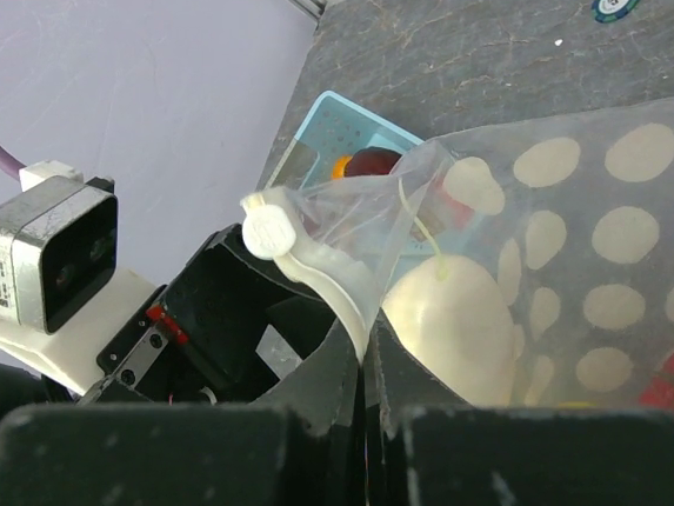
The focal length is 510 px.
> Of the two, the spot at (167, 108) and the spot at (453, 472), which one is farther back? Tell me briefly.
The spot at (167, 108), by depth.
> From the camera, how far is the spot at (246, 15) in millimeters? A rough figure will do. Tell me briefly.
The camera is 826 mm from the spot at (246, 15).
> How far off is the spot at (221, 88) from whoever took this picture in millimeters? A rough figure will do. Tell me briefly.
Somewhere near 822 mm.
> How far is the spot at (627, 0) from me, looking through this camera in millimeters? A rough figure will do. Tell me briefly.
403 mm from the camera.
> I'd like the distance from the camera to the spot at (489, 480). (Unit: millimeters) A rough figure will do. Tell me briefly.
The spot at (489, 480) sits about 31 mm away.
